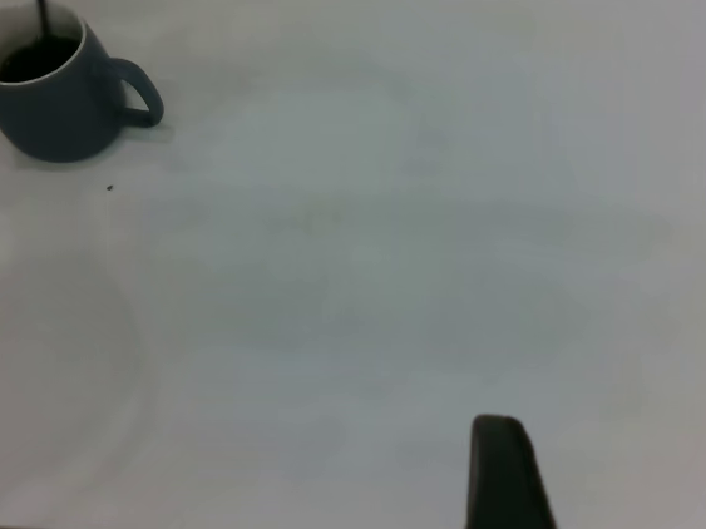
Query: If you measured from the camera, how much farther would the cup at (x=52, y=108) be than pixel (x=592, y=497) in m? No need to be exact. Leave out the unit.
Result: 0.08
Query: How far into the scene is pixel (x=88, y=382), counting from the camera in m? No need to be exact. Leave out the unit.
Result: 0.49
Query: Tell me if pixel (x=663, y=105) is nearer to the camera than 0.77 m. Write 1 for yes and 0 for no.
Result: 1
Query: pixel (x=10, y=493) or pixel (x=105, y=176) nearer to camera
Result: pixel (x=10, y=493)
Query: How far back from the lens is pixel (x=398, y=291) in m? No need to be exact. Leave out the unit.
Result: 0.52
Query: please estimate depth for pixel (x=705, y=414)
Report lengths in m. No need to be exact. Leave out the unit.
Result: 0.48
